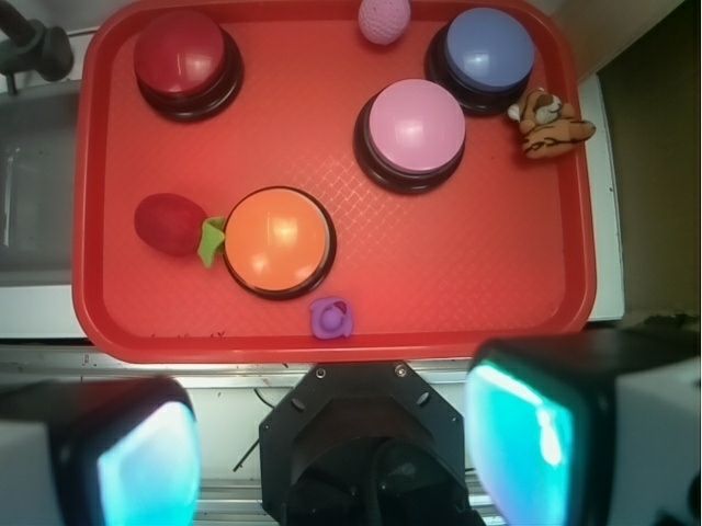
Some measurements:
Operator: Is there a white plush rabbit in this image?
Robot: No.
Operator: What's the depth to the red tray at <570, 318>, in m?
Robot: 0.279 meters.
